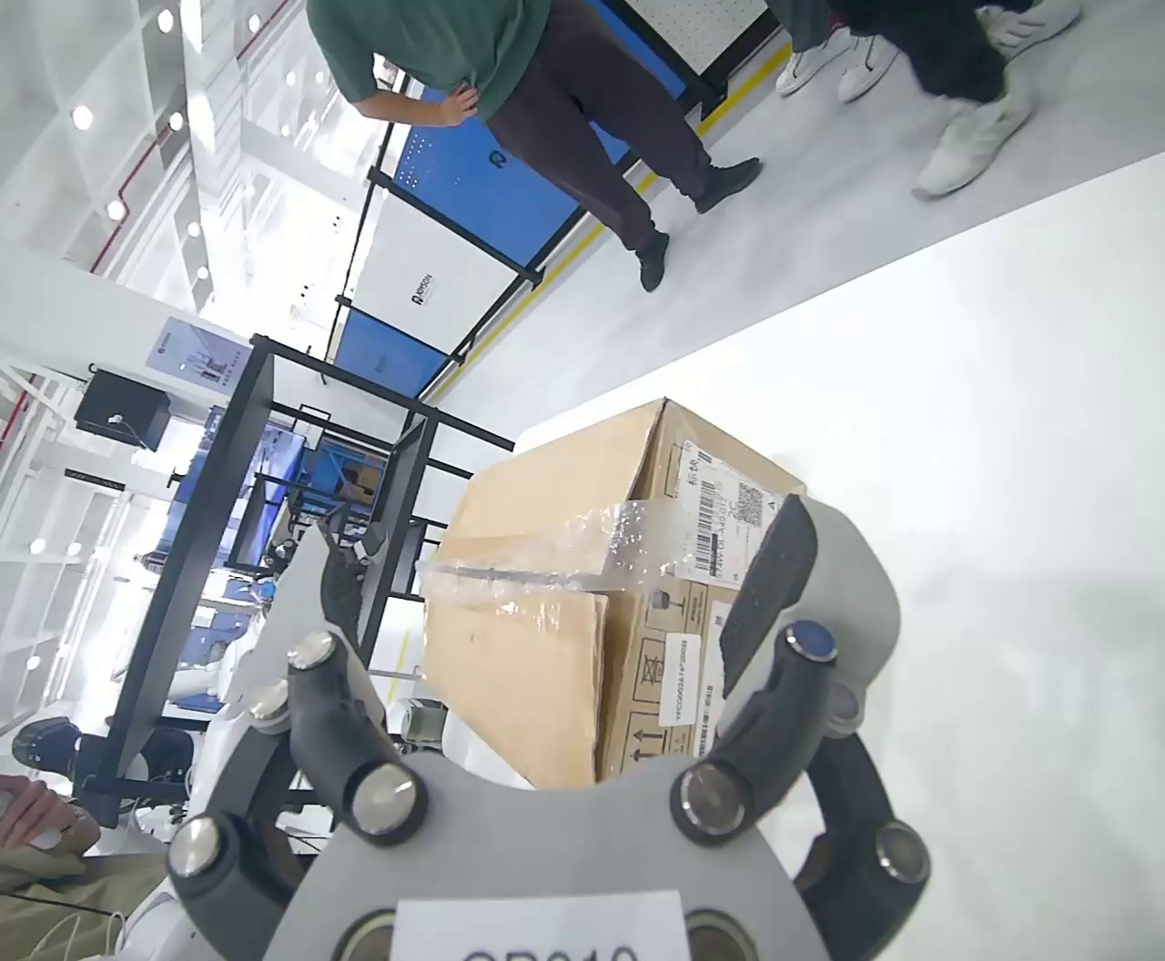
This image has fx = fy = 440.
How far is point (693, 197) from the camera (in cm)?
159.4
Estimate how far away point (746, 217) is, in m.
1.46
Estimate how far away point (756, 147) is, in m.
1.52
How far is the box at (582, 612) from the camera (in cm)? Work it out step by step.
Actual size ≈ 23.6 cm
Edge pixels: (522, 775), (661, 400)
Size in the image = √((661 - 522)² + (775 - 400)²) = 400 px
Depth = focal length · actual size / size in the image = 440 · 23.6 / 400 = 26.0 cm
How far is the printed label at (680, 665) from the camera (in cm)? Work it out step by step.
Actual size ≈ 4.5 cm
Edge pixels: (677, 725), (682, 634)
Size in the image = √((682 - 677)² + (725 - 634)²) = 91 px
Depth = focal length · actual size / size in the image = 440 · 4.5 / 91 = 21.8 cm
